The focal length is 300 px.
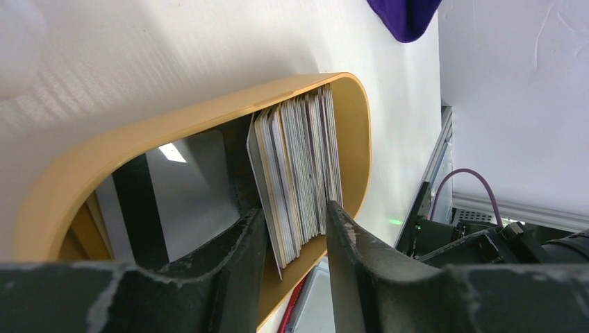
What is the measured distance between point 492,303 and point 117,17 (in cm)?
13.8

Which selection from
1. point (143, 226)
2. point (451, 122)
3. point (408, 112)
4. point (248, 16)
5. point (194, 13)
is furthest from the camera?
point (451, 122)

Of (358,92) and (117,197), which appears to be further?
(358,92)

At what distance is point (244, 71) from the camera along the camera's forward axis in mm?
165

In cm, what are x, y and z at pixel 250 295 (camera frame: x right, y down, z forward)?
(-1.4, 3.7, 8.5)

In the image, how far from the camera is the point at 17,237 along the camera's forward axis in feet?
0.30

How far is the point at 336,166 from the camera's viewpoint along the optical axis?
0.563ft

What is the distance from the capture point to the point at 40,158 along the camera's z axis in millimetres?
100

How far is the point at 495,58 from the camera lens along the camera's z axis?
1.753 ft

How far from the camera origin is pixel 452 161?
2.469 feet

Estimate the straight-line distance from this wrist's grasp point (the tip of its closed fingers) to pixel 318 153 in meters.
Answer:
0.03

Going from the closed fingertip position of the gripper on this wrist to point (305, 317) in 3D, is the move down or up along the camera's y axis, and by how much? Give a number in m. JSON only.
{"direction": "down", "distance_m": 0.103}

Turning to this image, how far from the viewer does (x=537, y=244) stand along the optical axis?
0.22m

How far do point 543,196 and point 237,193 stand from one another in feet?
2.63

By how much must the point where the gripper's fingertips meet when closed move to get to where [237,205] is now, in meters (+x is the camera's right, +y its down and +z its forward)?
(-0.029, 0.001, 0.002)

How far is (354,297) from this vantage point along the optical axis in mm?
62

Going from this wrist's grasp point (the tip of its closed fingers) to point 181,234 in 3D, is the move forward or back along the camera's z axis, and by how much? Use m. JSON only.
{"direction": "back", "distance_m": 0.021}

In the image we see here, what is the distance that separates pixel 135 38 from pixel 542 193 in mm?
847

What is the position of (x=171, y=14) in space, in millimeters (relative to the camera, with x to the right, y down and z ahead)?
(-55, -65, 127)

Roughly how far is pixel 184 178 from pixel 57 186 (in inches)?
1.84

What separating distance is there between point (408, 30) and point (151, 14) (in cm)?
29.5

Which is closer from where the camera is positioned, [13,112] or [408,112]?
[13,112]

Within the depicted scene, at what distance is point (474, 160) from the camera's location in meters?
0.72

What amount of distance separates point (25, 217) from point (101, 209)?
19 millimetres

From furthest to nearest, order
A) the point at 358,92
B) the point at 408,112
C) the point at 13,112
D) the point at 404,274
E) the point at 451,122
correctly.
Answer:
the point at 451,122, the point at 408,112, the point at 358,92, the point at 13,112, the point at 404,274

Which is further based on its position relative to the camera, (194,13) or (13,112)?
(194,13)

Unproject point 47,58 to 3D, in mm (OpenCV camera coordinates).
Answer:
(-82, -35, 97)
